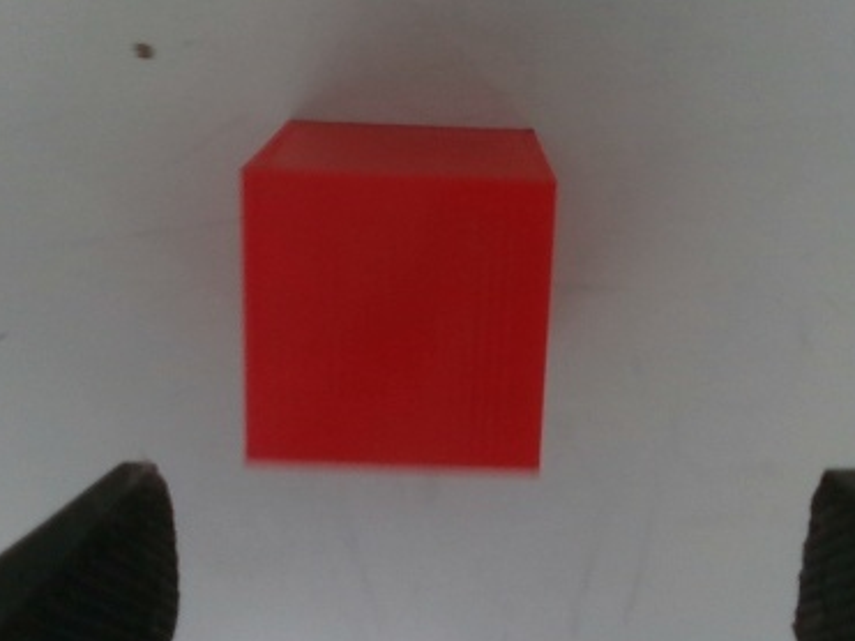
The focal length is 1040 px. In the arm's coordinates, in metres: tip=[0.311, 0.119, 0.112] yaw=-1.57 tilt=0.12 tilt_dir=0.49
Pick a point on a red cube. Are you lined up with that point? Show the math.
Red cube: at (399, 215)
Spot straight below the gripper: (493, 389)
Error right in the picture ≈ -0.015 m
Error up in the picture ≈ 0.029 m
Picture right, in the arm's axes = (cos(yaw), sin(yaw)) = (cos(-1.57), sin(-1.57)) = (0.001, -1.000)
Picture up, in the arm's axes = (-sin(yaw), cos(yaw)) = (1.000, 0.001)
Move = error right × picture right + error up × picture up = -0.015 × (0.001, -1.000) + 0.029 × (1.000, 0.001) = (0.029, 0.015) m
Target = tip + move = (0.311, 0.119) + (0.029, 0.015) = (0.340, 0.134) m
Distance to move = √(0.029² + 0.015²) = 0.033 m
Lined up (within 0.02 m)? 0.033 ≥ 0.02, so no
